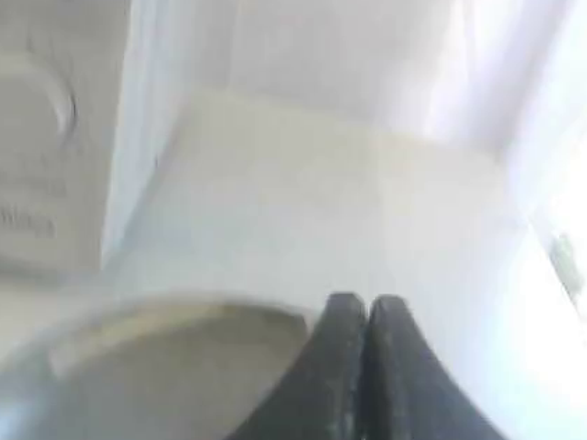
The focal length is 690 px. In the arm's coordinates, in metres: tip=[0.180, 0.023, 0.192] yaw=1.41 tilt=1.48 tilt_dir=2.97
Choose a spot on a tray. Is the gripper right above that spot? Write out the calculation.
Tray: at (89, 418)
Going straight down, the gripper lands: below the picture
Error right in the picture ≈ -0.089 m
Error up in the picture ≈ 0.141 m
Picture right, in the arm's axes = (cos(yaw), sin(yaw)) = (cos(1.41), sin(1.41)) = (0.160, 0.987)
Picture up, in the arm's axes = (-sin(yaw), cos(yaw)) = (-0.987, 0.160)
Move = error right * picture right + error up * picture up = -0.089 * (0.160, 0.987) + 0.141 * (-0.987, 0.160) = (-0.153, -0.065) m
Goal = tip + move = (0.180, 0.023) + (-0.153, -0.065) = (0.027, -0.042) m
Length of the move = sqrt((-0.153)^2 + (-0.065)^2) = 0.166 m
Lined up (within 0.02 m)? 0.166 >= 0.02, so no
